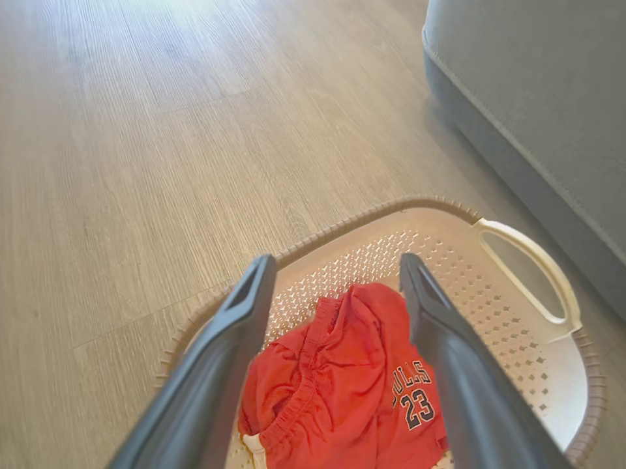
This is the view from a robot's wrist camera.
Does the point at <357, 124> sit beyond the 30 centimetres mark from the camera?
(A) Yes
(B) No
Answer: (A)
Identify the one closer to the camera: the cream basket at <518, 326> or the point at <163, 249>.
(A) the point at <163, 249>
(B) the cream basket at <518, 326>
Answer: (B)
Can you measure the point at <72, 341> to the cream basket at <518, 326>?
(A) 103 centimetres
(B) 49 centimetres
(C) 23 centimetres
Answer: (B)
